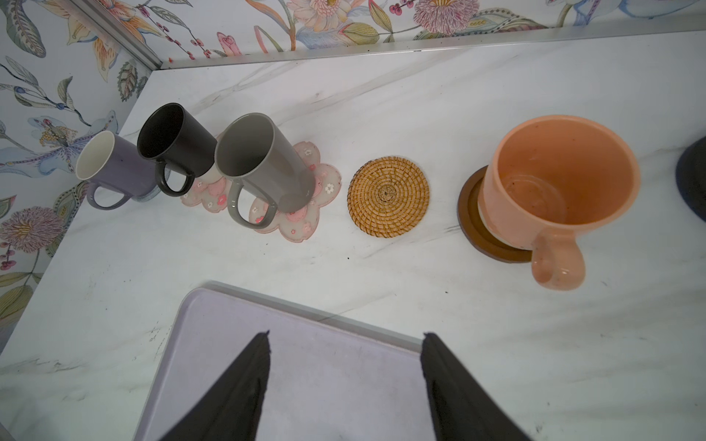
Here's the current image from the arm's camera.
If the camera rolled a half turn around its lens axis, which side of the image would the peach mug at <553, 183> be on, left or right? left
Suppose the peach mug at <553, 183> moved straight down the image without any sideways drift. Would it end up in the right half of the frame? yes
